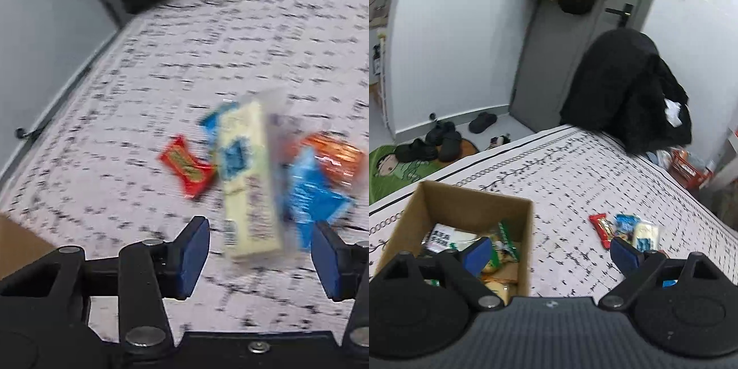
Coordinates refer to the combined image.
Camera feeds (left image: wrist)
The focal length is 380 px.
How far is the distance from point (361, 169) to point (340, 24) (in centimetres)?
18.4

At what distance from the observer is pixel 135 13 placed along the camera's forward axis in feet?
1.951

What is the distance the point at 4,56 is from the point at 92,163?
1098mm

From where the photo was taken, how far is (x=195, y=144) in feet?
1.161

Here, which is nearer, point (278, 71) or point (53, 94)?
point (278, 71)

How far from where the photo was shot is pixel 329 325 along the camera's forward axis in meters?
0.202

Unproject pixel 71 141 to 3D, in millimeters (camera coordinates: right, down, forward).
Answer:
(-147, -51, 473)

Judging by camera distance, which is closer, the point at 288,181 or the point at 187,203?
the point at 288,181

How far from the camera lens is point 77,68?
150.9 centimetres

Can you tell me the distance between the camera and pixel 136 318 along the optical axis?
68 mm

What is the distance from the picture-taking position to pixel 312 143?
0.261 m

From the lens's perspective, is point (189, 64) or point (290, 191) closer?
point (290, 191)

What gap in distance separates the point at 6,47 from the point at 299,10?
122.2 cm

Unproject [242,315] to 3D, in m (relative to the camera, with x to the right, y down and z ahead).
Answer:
(0.035, 0.087, 0.240)

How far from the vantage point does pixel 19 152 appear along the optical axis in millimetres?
1375

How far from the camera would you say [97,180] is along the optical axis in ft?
1.328

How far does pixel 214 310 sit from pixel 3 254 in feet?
0.544

